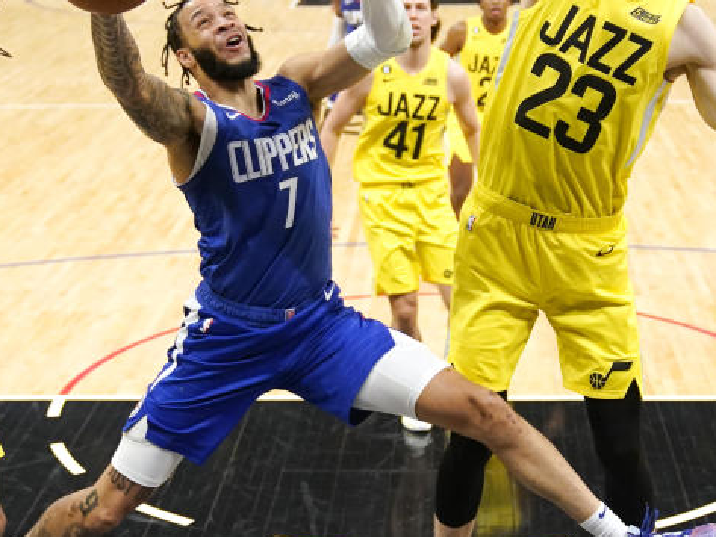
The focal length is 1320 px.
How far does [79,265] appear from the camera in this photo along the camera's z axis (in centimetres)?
827

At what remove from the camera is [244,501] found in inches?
207

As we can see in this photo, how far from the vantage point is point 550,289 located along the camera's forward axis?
3.98 m

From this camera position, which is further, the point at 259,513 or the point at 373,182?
the point at 373,182

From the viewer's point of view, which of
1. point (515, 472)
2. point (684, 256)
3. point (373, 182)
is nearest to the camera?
point (515, 472)

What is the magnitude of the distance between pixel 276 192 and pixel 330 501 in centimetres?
177

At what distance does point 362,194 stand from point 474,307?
2202mm

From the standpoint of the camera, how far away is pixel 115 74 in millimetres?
3424

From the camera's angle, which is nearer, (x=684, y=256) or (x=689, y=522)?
(x=689, y=522)

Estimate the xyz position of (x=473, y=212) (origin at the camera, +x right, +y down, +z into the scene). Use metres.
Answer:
(0.36, -0.17, 4.06)

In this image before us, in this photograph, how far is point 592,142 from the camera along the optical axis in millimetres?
3840

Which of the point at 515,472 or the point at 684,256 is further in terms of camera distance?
the point at 684,256

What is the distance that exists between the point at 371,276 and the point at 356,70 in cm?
401

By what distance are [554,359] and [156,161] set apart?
521 cm

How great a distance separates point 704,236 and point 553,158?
5022 mm

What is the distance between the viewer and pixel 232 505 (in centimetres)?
523

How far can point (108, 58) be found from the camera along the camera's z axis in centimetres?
340

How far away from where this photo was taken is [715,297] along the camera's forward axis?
7.50 meters

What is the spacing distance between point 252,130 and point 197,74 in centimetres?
26

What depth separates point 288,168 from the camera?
12.8 feet

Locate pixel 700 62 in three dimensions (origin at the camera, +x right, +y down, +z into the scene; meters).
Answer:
(0.98, -0.59, 3.76)

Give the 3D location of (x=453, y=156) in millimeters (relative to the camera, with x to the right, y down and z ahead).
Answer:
(555, -651, 7640)

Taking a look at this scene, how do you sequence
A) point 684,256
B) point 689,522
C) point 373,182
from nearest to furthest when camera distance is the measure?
1. point 689,522
2. point 373,182
3. point 684,256
